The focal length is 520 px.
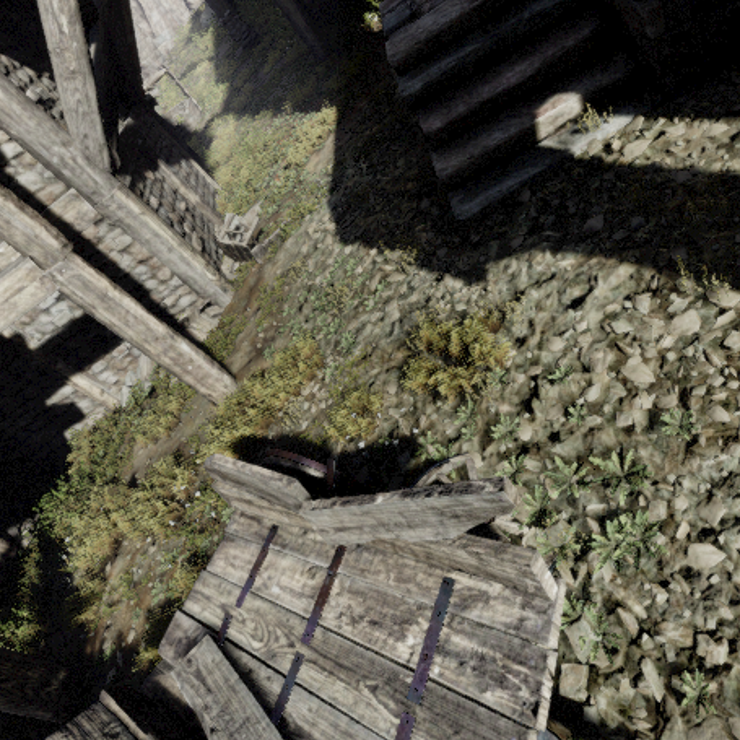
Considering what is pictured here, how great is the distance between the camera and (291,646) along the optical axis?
352cm

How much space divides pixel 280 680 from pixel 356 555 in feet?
2.72

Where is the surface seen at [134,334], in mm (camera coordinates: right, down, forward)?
(-2723, -454, 6259)

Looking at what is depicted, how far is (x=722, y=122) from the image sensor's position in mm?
4238

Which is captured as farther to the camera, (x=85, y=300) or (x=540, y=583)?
(x=85, y=300)

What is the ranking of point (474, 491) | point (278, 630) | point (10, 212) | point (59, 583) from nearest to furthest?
1. point (474, 491)
2. point (278, 630)
3. point (10, 212)
4. point (59, 583)

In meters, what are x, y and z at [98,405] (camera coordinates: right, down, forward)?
(-4.63, 0.55, 9.40)

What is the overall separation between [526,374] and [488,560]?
6.63ft

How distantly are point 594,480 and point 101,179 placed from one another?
7304 millimetres

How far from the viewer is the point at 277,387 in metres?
6.18

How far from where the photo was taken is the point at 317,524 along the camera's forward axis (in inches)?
132

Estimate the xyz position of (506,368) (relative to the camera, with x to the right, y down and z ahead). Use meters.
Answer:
(1.20, -0.03, 4.47)

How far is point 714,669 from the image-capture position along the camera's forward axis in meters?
2.74

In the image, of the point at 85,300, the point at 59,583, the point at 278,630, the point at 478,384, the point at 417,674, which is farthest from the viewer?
the point at 59,583

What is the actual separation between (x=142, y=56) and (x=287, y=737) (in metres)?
30.8

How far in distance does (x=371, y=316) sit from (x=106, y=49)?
20.4ft

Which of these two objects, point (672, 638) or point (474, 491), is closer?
point (474, 491)

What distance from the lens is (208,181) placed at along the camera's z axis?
12.2 meters

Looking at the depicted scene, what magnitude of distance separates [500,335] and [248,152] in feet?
31.5

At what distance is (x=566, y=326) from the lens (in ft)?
14.1

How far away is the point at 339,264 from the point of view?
279 inches

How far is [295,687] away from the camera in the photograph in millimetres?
3336

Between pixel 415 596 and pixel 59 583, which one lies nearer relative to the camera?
pixel 415 596
